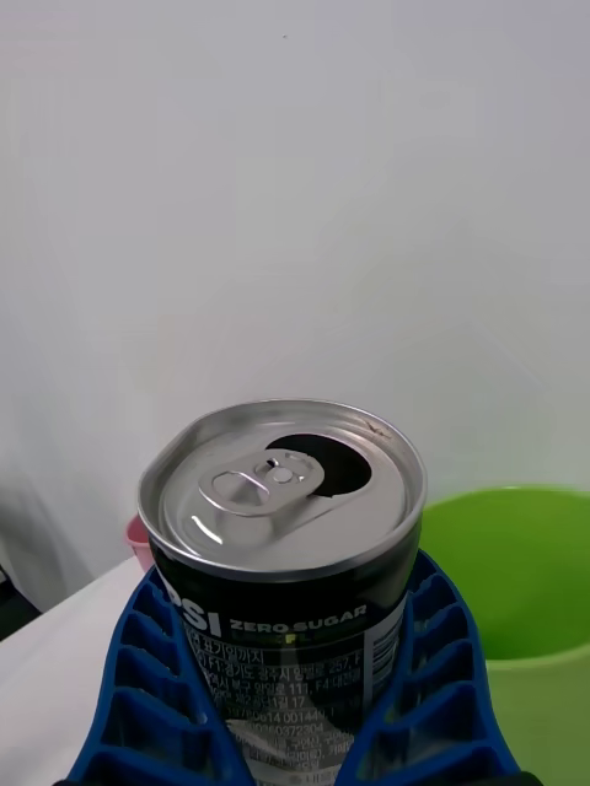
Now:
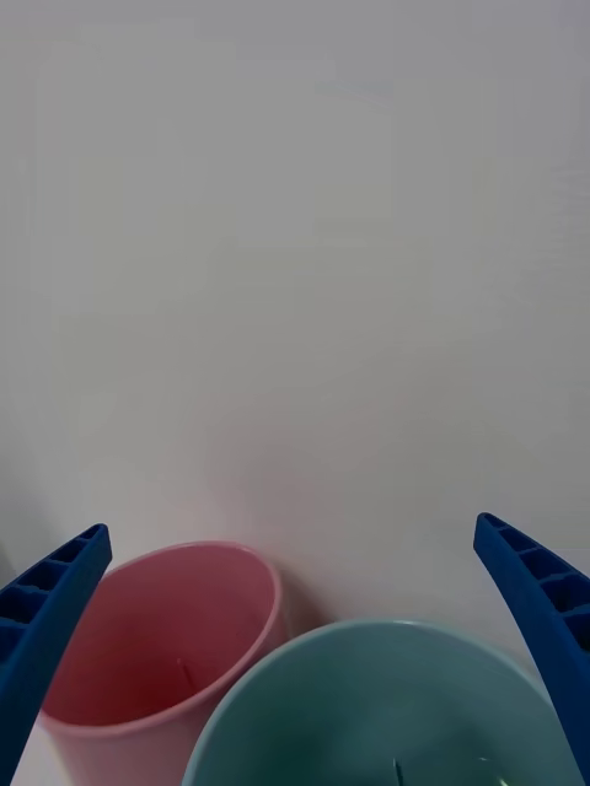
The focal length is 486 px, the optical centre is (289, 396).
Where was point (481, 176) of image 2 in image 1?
[322, 237]
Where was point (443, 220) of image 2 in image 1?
[311, 259]
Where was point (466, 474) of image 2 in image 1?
[348, 388]
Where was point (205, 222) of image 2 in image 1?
[203, 273]
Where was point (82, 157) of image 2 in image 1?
[128, 242]
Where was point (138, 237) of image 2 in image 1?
[166, 286]
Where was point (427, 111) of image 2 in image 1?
[295, 210]
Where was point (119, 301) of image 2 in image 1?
[158, 326]
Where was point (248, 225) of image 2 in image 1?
[225, 272]
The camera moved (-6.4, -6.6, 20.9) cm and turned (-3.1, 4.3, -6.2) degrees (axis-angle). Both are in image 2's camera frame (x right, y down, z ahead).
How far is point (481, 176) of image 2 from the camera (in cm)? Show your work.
Same point in image 1: (322, 237)
Lens distortion: small
Without the rotation = (322, 237) rotated by (3.1, -4.3, 6.2) degrees = (304, 211)
Shift in x = 304 - 481 = -177 px
Pixels from centre = 304 - 289 = 15 px
Depth = (focal length * move right - pixels from centre * move ahead) / shift = (486 * (-6.4) - 15 * 20.9) / (-177) = (-3110.4 - 313.5) / (-177) = -3423.9 / (-177) = 19.3 cm
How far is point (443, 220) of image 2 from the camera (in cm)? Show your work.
Same point in image 1: (311, 259)
Lens distortion: small
Without the rotation = (311, 259) rotated by (3.1, -4.3, 6.2) degrees = (291, 232)
Shift in x = 291 - 443 = -152 px
Pixels from centre = 291 - 289 = 2 px
Depth = (focal length * move right - pixels from centre * move ahead) / shift = (486 * (-6.4) - 2 * 20.9) / (-152) = (-3110.4 - 41.8) / (-152) = -3152.2 / (-152) = 20.7 cm
